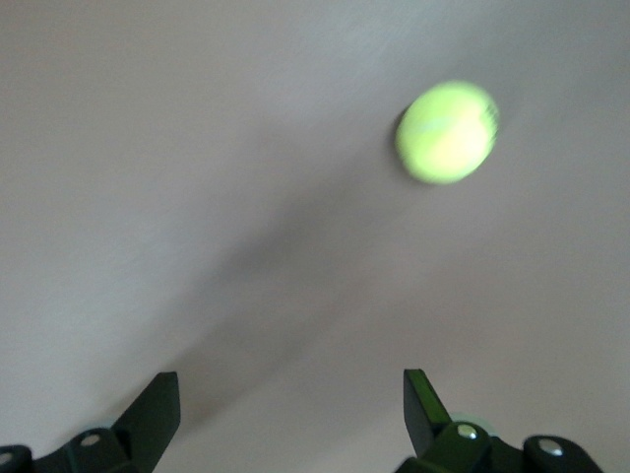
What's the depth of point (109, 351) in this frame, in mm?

398 millimeters

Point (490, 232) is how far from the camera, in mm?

341 millimeters

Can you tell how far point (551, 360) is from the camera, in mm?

381 millimeters

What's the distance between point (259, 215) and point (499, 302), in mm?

242 millimeters

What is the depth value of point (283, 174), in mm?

332 millimeters

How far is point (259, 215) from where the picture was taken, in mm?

345 millimeters

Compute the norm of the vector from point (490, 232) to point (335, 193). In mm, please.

144 millimeters

